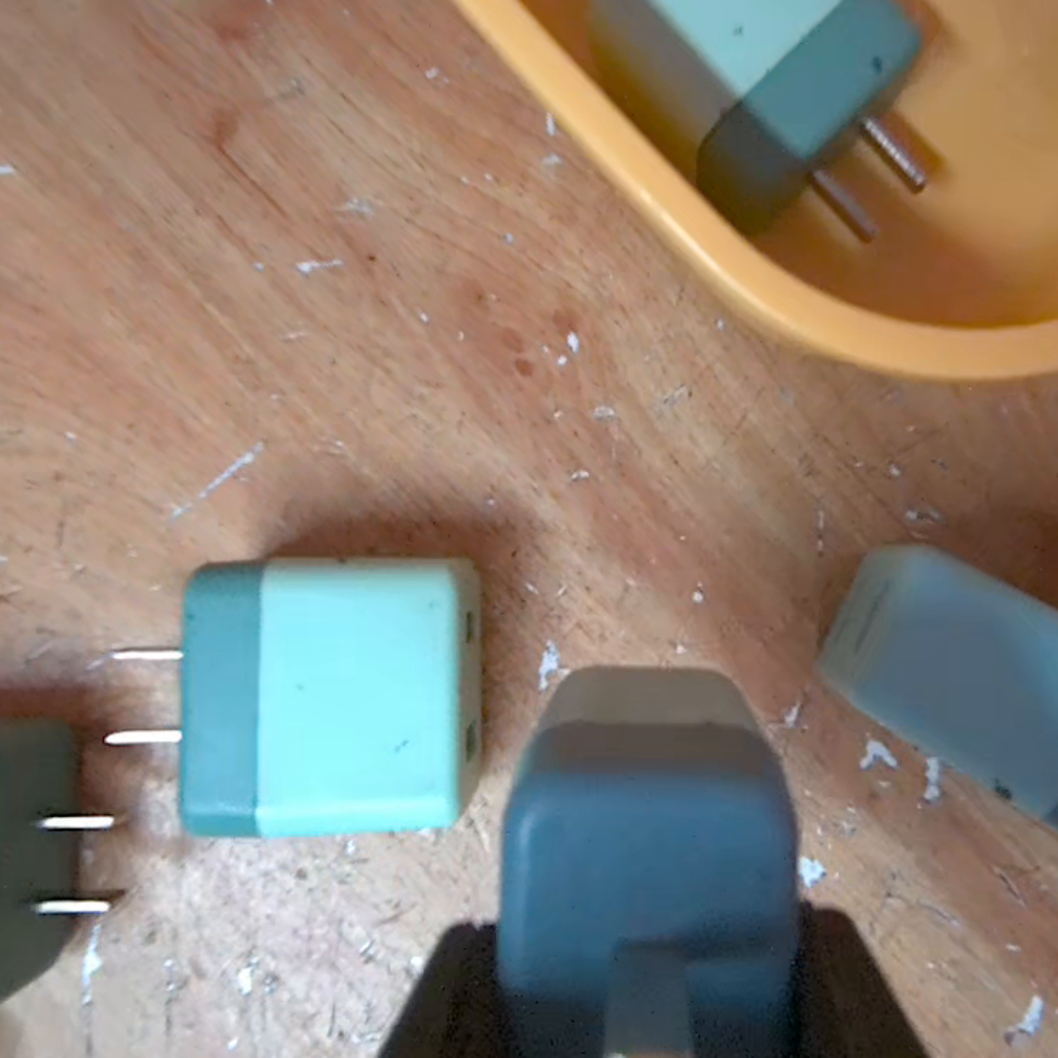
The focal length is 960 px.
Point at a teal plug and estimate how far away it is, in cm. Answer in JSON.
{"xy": [646, 850], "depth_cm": 7.7}
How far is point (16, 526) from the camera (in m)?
0.183
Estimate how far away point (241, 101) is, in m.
0.193
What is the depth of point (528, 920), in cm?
7.7
